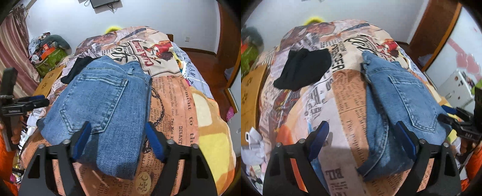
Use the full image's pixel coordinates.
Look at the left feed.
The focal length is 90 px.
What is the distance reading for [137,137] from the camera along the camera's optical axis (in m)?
0.12

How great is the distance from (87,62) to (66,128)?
1.816 feet

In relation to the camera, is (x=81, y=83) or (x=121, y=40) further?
(x=121, y=40)

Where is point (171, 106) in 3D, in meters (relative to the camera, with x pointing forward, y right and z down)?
(0.236, 0.152, 0.019)

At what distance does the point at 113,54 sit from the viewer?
37.6 cm

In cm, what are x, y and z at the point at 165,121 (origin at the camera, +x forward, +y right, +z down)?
(20.2, 11.6, 5.1)

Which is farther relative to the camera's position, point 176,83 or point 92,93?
point 176,83

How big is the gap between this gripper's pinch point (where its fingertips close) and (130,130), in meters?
0.02

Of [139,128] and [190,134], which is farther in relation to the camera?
[190,134]

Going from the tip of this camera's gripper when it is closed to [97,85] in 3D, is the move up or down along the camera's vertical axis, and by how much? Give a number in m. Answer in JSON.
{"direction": "up", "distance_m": 0.065}

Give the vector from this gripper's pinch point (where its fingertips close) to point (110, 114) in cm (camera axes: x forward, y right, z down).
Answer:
(1.5, -1.4, -1.4)

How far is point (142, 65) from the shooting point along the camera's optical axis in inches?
13.28

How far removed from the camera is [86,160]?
0.331 feet

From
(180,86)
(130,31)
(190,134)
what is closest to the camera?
(190,134)

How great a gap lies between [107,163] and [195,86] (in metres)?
0.38

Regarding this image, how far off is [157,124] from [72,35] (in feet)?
5.96

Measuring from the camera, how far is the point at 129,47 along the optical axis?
0.39 meters

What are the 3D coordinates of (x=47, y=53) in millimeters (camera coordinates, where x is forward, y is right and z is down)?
(1035, -1155, -767)

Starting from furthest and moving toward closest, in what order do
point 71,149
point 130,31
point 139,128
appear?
point 130,31 → point 139,128 → point 71,149

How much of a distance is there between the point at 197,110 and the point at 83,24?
1.72 meters

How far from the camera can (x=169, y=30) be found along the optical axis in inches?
40.49

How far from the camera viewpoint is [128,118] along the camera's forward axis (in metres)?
0.14

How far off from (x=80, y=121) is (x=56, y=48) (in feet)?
5.86

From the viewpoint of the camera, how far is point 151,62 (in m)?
0.33

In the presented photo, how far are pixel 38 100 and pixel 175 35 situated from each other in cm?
183.4

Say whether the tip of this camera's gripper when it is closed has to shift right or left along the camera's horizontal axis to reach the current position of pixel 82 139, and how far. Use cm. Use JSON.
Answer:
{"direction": "left", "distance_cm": 3.6}

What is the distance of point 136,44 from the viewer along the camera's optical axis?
408mm
